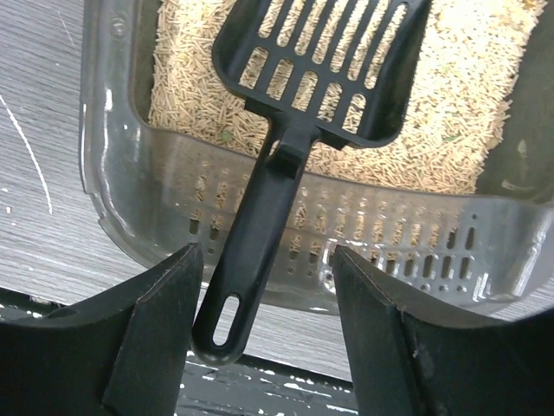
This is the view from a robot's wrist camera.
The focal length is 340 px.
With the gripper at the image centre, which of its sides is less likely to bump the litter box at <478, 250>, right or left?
left
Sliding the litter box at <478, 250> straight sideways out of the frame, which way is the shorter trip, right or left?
right
